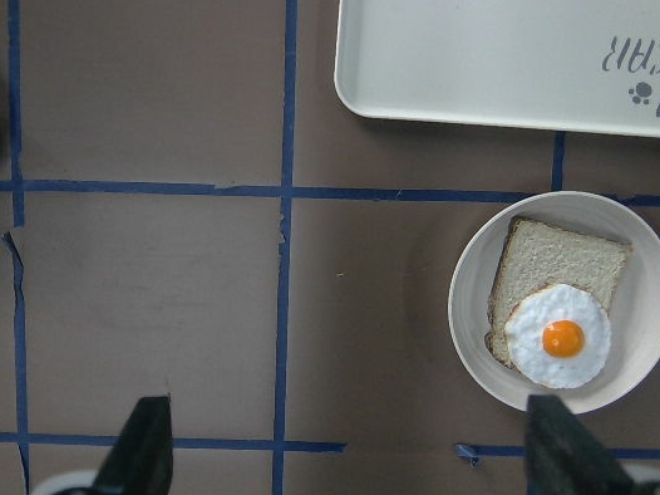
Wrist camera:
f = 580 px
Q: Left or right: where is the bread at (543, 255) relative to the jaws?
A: right
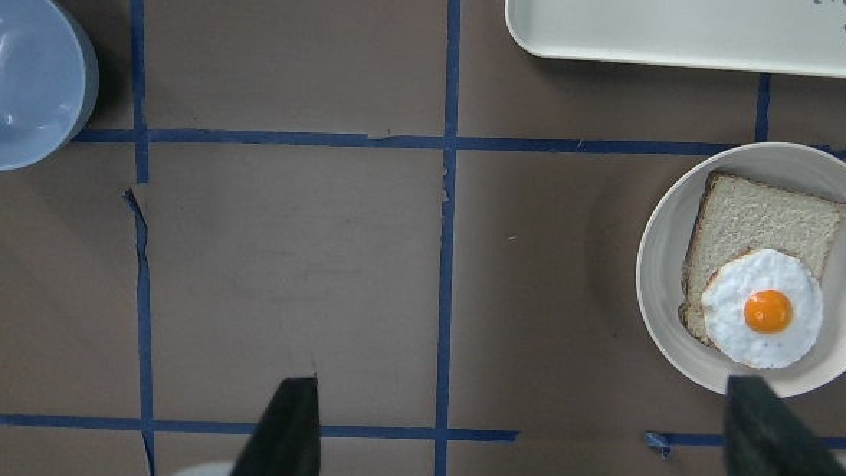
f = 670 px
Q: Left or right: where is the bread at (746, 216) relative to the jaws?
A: right
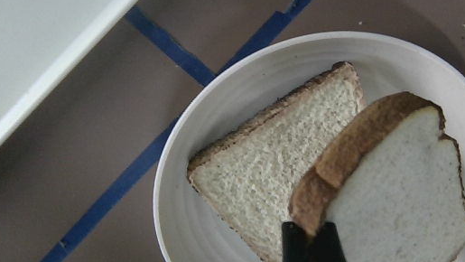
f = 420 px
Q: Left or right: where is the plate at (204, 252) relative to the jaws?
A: left
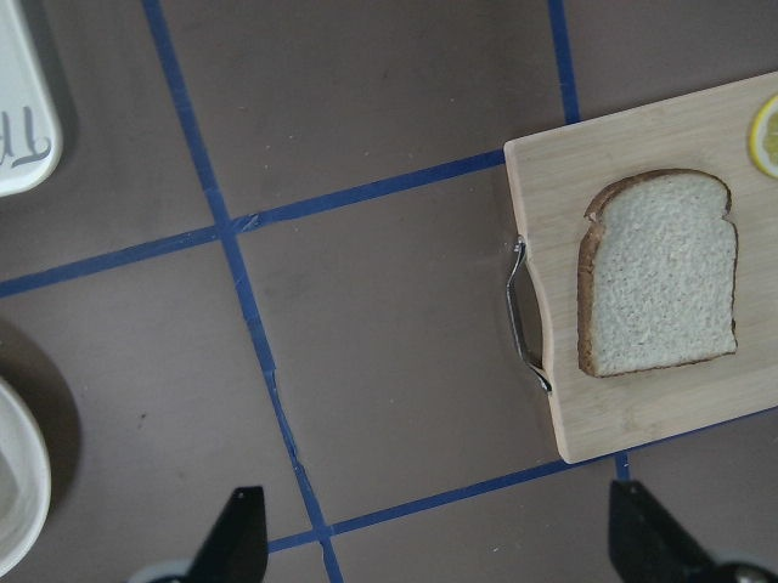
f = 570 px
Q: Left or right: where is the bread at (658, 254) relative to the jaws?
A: right
